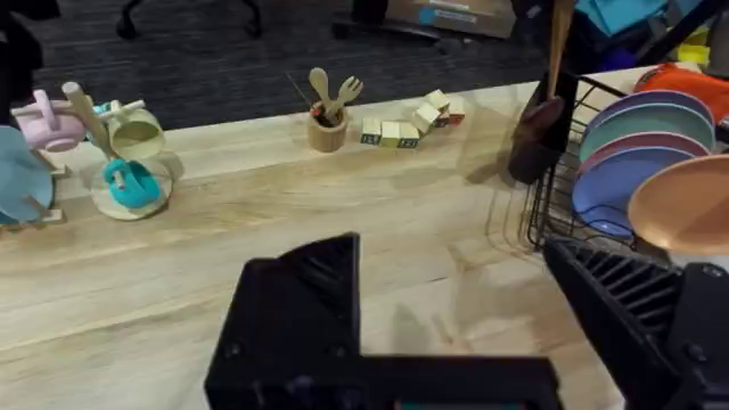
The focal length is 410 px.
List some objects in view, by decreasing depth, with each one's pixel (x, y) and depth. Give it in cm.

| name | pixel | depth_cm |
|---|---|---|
| wooden block | [457, 107] | 70.3 |
| black wire dish rack | [551, 213] | 68.1 |
| wooden block | [436, 98] | 66.6 |
| wooden block | [390, 130] | 66.2 |
| wooden block | [409, 136] | 66.2 |
| wooden block | [371, 128] | 65.7 |
| blue plate | [600, 197] | 65.4 |
| wooden block | [425, 116] | 64.7 |
| wooden cup | [321, 138] | 62.7 |
| green plate | [660, 117] | 62.1 |
| wooden fork | [351, 88] | 61.8 |
| wooden spoon | [318, 78] | 58.9 |
| wooden mug tree | [103, 199] | 56.5 |
| orange plate | [684, 206] | 55.1 |
| teal mug | [140, 189] | 50.1 |
| pink mug | [51, 129] | 41.3 |

